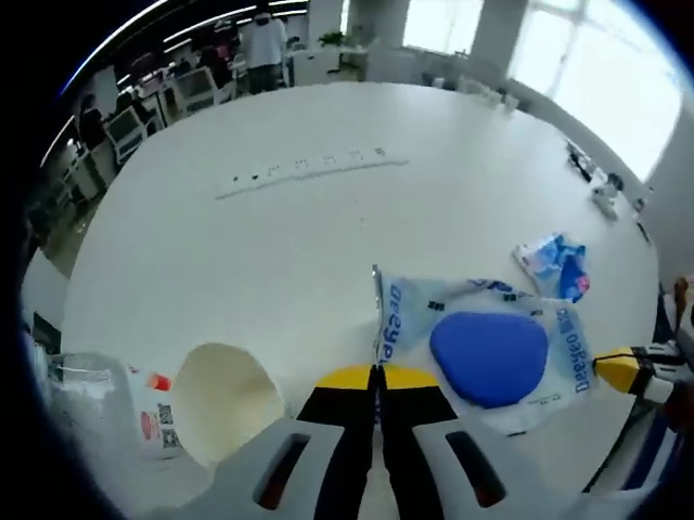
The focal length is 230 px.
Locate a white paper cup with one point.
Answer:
[222, 399]

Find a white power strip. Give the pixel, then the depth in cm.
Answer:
(309, 173), 29.5 cm

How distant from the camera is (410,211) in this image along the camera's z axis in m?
0.271

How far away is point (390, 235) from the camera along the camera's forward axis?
24.8 cm

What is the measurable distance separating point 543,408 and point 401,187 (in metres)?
0.298

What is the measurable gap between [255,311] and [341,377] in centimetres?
13.1

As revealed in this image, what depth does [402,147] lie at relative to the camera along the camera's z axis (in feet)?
1.181

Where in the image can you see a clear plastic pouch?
(477, 347)

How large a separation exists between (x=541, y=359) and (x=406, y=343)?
12.1 cm

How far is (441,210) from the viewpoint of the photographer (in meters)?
0.280

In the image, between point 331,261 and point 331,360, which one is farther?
point 331,261

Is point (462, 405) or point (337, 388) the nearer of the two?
point (337, 388)

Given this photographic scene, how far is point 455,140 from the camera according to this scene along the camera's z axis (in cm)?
41.4

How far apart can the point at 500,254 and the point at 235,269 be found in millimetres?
302

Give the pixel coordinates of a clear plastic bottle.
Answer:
(108, 406)

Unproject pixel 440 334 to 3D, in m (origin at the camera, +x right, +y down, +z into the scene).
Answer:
(0.048, 0.045, 0.148)

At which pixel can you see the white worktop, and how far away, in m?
(325, 238), 0.236 m

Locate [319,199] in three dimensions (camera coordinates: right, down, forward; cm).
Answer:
(-6.2, -8.3, 26.8)

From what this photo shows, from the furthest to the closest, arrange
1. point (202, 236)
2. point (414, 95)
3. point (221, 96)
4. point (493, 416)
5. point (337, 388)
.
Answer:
point (221, 96) > point (414, 95) > point (202, 236) > point (493, 416) > point (337, 388)

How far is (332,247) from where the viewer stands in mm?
231

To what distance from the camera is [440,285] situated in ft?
0.564

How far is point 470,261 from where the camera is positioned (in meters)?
0.241
